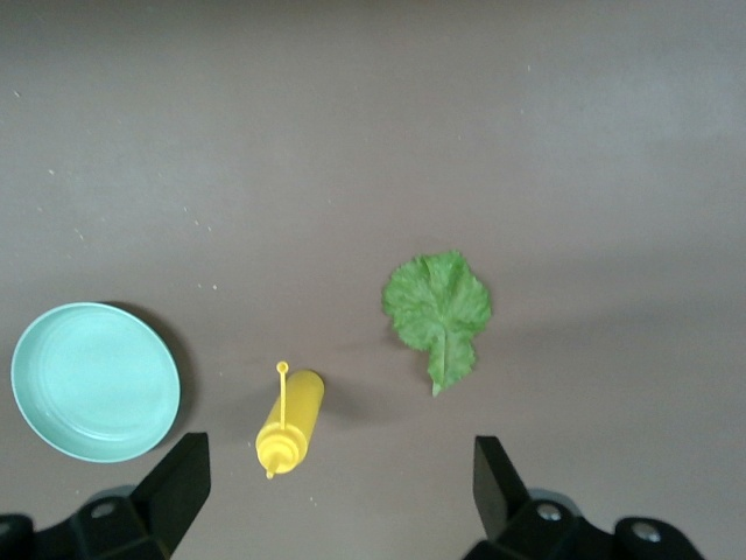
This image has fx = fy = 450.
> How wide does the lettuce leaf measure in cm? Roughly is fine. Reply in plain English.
Maybe 11 centimetres.
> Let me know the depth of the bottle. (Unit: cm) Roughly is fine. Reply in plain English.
It's 42 centimetres away.
